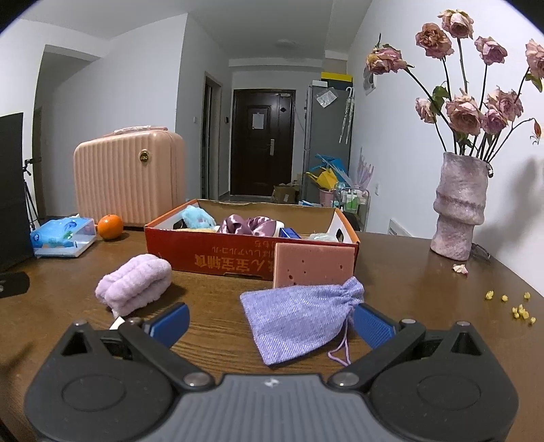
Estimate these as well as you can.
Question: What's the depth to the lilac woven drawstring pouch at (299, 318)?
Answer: 240 mm.

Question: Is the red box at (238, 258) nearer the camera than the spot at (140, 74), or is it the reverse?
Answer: The red box at (238, 258).

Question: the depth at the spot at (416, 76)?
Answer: 953 mm.

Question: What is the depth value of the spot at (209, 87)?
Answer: 3312 mm.

